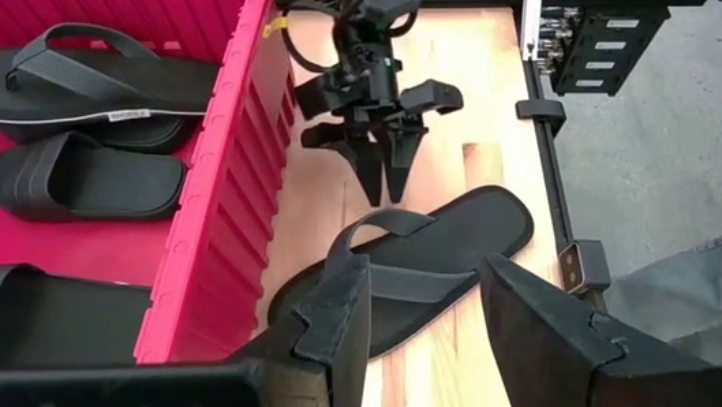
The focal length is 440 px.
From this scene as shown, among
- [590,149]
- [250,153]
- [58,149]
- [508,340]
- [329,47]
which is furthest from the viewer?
[590,149]

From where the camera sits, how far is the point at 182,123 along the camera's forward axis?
0.54 meters

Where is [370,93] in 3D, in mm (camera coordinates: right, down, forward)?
(9, -101, 403)

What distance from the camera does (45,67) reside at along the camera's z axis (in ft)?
1.52

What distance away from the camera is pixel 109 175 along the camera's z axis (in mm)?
507

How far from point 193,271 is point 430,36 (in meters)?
0.49

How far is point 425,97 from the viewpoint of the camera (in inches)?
14.65

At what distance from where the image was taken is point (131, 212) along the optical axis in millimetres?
484

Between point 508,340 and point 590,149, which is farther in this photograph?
point 590,149

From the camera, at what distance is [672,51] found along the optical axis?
5.584 ft

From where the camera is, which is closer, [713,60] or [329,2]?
[329,2]

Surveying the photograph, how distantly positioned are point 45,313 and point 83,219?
0.12 meters

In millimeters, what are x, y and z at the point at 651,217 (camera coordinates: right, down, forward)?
(945, 47, 1376)

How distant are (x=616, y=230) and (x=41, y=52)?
1.48 metres

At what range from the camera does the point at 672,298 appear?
97.2 centimetres

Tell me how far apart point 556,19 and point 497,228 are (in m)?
0.43

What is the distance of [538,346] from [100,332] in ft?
1.46

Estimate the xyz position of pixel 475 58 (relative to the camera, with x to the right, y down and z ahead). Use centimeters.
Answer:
(16.0, -20.3, 60.2)

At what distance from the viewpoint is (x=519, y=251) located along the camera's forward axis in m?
0.46

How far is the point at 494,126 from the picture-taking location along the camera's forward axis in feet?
1.79

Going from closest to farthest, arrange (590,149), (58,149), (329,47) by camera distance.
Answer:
1. (58,149)
2. (329,47)
3. (590,149)

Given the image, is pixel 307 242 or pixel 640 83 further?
pixel 640 83

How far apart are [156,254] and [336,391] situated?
0.47m
